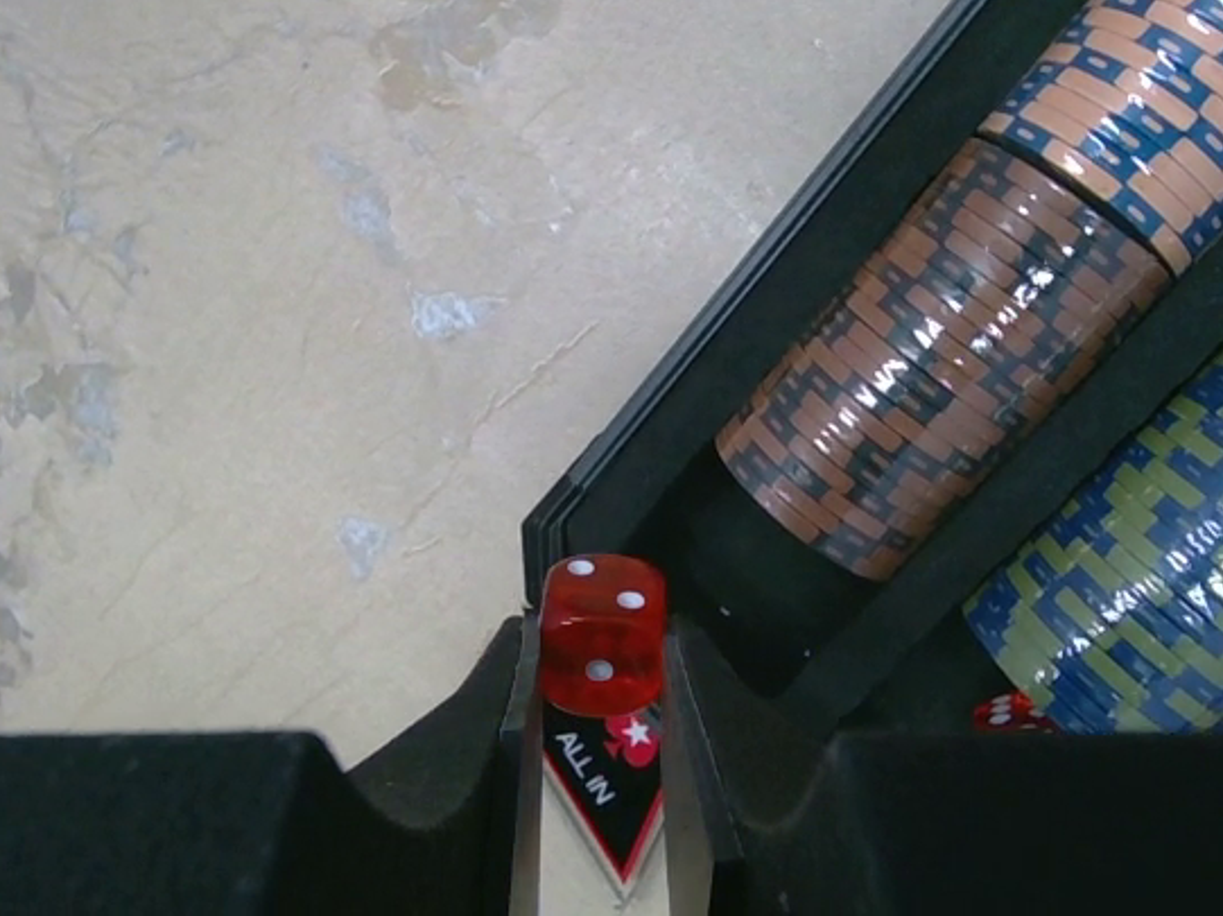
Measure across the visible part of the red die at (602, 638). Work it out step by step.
Physical size ≈ 2.3 cm
Opposite edges: (602, 555), (602, 715)
Apparent size = 715 - 555 = 160 px
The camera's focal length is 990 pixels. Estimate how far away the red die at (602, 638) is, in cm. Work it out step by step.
Distance = focal length × physical size / apparent size = 990 × 2.3 / 160 = 14.2 cm
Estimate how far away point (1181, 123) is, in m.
0.138
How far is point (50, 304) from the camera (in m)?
0.320
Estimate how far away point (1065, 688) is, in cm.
14.6
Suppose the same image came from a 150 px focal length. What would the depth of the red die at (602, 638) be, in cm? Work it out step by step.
Distance = focal length × physical size / apparent size = 150 × 2.3 / 160 = 2.2 cm
